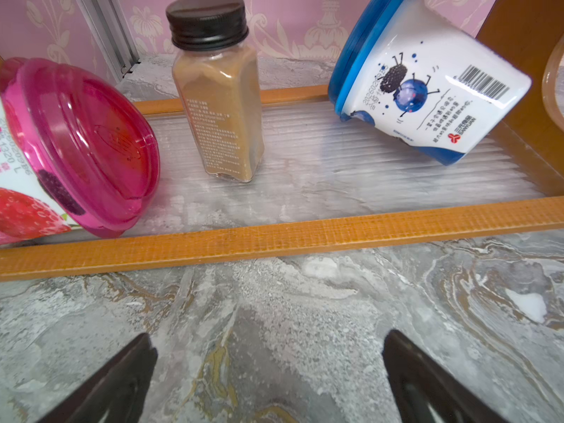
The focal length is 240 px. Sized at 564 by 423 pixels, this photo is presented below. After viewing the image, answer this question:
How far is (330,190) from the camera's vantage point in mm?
202

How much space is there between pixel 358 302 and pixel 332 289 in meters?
0.017

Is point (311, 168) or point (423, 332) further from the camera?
point (311, 168)

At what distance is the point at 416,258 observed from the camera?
172 mm

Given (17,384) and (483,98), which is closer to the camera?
(17,384)

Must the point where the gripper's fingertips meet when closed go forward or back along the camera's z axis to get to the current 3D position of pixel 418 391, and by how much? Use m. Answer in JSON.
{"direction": "back", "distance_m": 0.018}

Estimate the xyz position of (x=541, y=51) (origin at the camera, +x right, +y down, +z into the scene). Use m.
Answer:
(0.207, -0.120, 0.199)

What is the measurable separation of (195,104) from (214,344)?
0.136 metres

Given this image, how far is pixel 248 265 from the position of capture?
0.539 feet

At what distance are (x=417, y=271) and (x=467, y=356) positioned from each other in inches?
1.88

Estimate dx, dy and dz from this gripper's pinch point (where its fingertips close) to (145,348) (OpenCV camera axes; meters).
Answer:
(-0.047, -0.001, -0.009)

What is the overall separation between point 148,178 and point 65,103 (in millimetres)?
62

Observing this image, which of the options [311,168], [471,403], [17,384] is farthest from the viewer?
[311,168]

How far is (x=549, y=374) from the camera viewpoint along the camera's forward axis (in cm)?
13.7

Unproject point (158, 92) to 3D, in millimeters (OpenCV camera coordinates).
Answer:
(-154, -138, 285)

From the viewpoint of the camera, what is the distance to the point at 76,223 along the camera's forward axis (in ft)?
0.444

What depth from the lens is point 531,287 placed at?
0.164 m

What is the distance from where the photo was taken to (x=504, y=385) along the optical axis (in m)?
0.133

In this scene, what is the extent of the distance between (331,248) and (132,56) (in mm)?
391

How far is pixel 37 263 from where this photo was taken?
5.80 inches

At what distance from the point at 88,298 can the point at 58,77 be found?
122 mm

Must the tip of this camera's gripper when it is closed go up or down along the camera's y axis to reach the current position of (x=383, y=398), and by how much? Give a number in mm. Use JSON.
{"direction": "down", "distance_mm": 41}

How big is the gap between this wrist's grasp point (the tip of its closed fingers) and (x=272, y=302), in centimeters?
5.5

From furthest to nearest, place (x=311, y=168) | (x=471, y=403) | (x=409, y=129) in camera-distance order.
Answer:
(x=311, y=168)
(x=409, y=129)
(x=471, y=403)

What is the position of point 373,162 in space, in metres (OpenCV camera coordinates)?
(0.083, -0.042, 0.221)

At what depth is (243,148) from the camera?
0.540 ft

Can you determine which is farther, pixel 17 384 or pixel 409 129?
pixel 409 129
